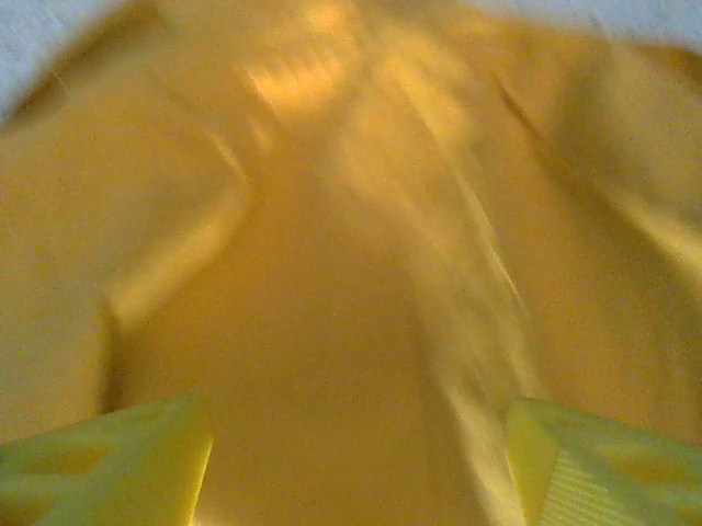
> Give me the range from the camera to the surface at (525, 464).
8.4 centimeters.
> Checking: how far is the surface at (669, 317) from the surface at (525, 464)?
15.9 centimeters.
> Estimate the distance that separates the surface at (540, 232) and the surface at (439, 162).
5.7 centimeters.
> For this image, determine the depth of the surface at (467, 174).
19.9 centimeters.
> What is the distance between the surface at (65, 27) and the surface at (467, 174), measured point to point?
20.0 centimeters.
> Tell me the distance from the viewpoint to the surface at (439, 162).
20.0 centimeters.
